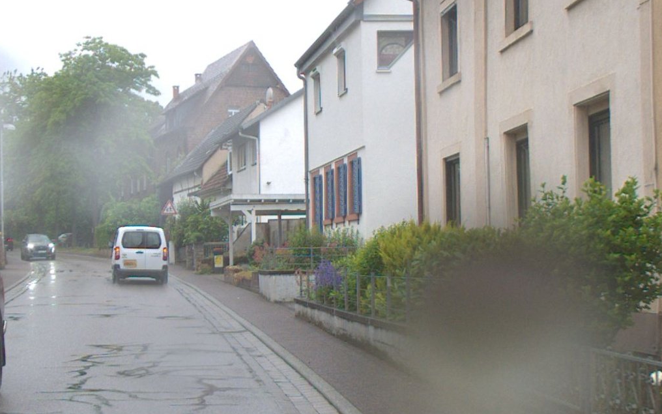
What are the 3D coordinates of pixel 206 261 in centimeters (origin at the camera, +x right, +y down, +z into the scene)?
(-486, 201, 4099)

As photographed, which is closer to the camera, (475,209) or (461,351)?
(461,351)

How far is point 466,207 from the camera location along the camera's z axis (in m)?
17.8

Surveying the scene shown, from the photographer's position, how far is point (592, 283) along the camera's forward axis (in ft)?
28.4

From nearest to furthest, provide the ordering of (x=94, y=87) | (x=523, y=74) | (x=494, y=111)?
(x=523, y=74) → (x=494, y=111) → (x=94, y=87)

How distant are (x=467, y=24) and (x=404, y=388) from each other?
28.5 feet

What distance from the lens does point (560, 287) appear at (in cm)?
867

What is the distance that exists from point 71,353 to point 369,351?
3951 mm

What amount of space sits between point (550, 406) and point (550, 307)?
3.38 feet

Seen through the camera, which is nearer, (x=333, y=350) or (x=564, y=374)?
(x=564, y=374)

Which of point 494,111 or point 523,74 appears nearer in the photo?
point 523,74

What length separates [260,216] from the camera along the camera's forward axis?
40.8 m

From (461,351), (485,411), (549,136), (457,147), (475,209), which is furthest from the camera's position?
(457,147)

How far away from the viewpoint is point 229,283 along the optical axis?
33.4m

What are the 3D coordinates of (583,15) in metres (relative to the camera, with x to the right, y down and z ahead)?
(2.91, -2.11, 12.59)

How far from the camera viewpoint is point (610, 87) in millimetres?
11796

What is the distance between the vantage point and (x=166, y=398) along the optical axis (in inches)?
400

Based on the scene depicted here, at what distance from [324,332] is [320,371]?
463 cm

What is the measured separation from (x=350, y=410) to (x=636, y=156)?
3.99 m

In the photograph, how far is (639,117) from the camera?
36.3 ft

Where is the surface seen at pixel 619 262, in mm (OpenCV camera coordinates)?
(2270, 423, 8568)

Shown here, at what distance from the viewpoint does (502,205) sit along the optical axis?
15.8 metres

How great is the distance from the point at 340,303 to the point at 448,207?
3651mm
